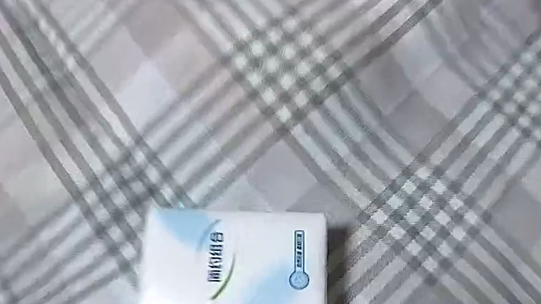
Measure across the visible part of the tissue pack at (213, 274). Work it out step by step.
Physical size ~ 7.2 cm
Edges: (137, 270), (327, 281)
Size in the image = sqrt((327 - 137)**2 + (281 - 270)**2) = 190 px
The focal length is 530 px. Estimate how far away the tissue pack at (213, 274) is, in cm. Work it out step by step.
Depth = focal length * physical size / size in the image = 530 * 7.2 / 190 = 20.1 cm
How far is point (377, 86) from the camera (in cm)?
24.6
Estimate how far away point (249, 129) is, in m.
0.23
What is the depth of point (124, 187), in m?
0.23
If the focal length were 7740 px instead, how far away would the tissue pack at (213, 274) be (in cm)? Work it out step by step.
Depth = focal length * physical size / size in the image = 7740 * 7.2 / 190 = 293.3 cm
